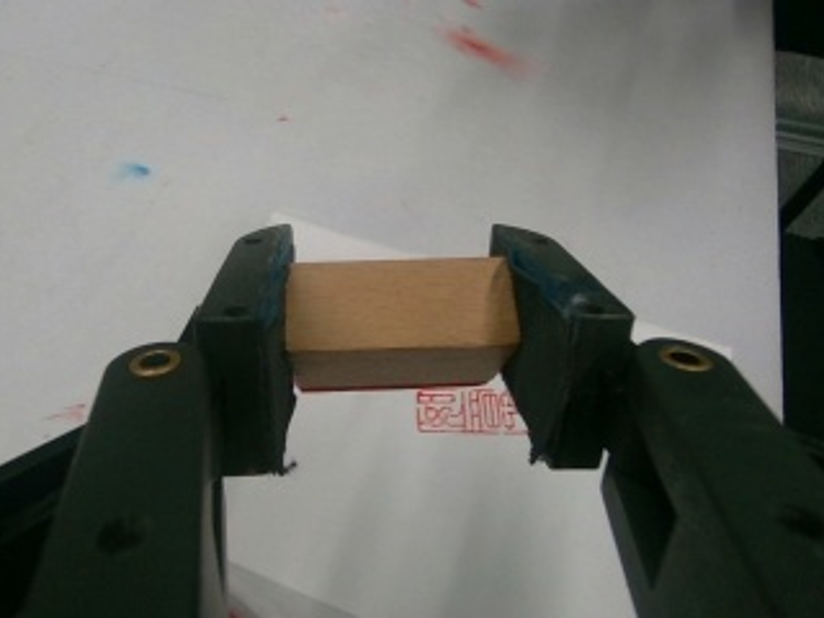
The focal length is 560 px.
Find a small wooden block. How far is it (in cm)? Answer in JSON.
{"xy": [397, 325], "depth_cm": 8.4}
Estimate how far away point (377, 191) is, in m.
0.203
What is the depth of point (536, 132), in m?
0.214
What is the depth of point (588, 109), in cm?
21.9
